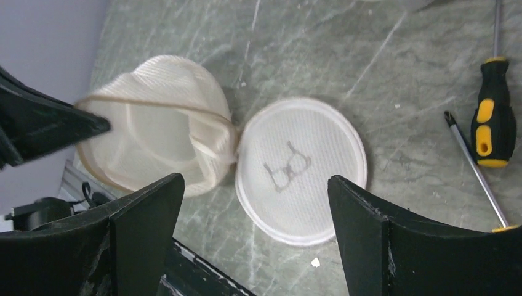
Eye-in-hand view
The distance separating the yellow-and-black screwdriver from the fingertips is 184 millimetres.
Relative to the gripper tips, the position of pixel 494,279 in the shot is lower.
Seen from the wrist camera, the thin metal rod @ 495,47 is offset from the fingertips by 192 millimetres to the right.
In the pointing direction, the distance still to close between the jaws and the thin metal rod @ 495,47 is 118 millimetres.
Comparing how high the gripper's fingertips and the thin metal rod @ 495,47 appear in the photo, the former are lower.
